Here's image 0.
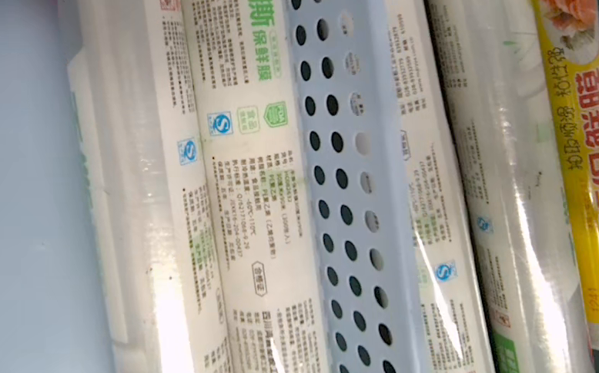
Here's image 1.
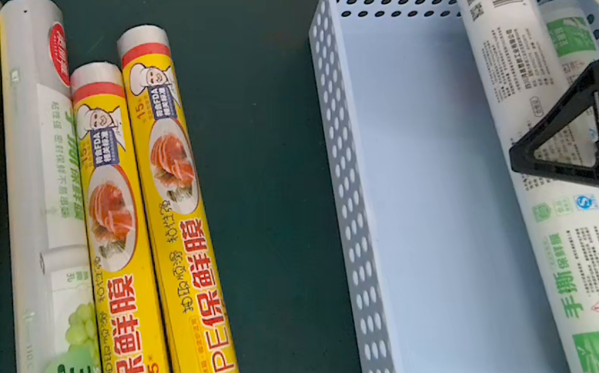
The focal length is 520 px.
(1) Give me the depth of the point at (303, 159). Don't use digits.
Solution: Four hundred nine millimetres.
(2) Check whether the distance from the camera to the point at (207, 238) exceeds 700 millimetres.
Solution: No.
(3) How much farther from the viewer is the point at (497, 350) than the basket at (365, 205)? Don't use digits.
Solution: Seventy-three millimetres.
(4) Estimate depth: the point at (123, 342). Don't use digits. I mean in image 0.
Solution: One hundred eighty-eight millimetres.
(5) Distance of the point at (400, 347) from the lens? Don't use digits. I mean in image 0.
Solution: Two hundred ten millimetres.
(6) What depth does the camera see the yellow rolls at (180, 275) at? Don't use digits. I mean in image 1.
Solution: Three hundred twenty-three millimetres.
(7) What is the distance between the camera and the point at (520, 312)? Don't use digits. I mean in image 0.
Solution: Three hundred ten millimetres.
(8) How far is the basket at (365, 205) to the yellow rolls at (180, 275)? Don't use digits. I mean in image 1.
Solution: One hundred twenty millimetres.
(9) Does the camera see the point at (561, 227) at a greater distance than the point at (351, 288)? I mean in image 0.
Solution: Yes.
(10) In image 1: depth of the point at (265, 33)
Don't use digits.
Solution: Four hundred thirty-seven millimetres.
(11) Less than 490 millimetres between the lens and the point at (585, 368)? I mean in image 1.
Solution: Yes.
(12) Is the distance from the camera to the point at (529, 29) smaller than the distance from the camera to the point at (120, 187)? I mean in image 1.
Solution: No.
